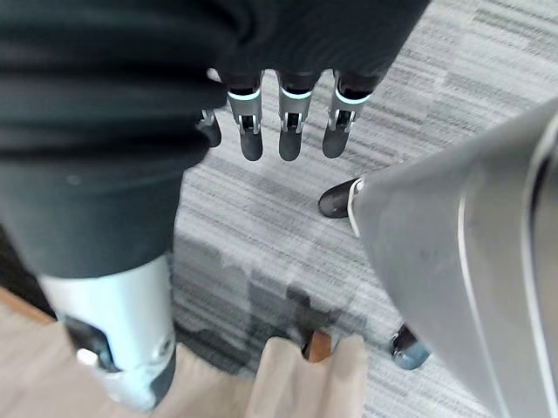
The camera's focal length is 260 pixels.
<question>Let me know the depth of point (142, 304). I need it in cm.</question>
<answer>It's roughly 6.6 cm from the lens.</answer>
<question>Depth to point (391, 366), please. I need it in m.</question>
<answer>0.561 m from the camera.</answer>
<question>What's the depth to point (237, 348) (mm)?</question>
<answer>It's about 597 mm away.</answer>
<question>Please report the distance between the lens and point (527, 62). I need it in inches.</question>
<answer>It's roughly 20.1 in from the lens.</answer>
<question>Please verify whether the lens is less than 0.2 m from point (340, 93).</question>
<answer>Yes</answer>
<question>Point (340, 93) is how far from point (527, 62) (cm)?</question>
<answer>Around 66.5 cm, point to point.</answer>
